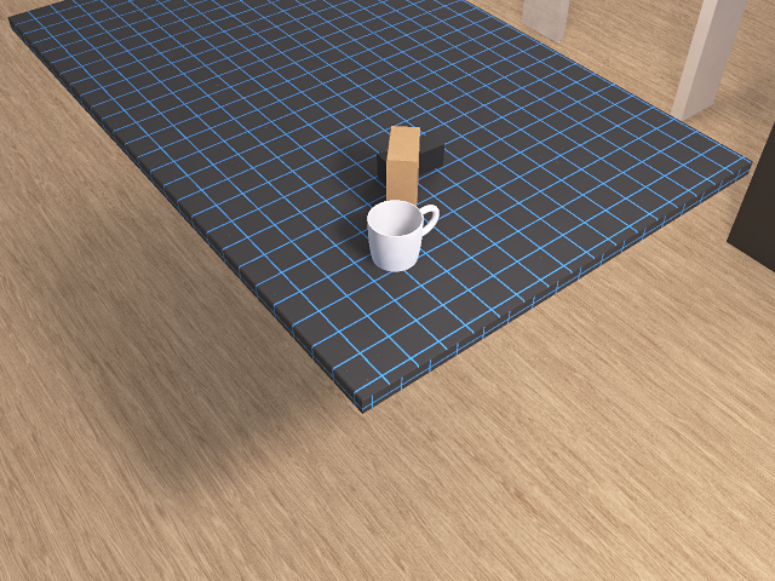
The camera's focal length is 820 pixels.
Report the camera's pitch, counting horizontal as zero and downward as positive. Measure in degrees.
46
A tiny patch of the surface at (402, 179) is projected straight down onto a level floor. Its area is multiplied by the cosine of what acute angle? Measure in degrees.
90
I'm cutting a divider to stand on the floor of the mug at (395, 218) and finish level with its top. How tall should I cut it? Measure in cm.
6.9
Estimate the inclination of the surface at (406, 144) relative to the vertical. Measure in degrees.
90
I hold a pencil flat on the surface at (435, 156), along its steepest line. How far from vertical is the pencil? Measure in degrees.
0
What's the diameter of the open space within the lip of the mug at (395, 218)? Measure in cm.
7.6
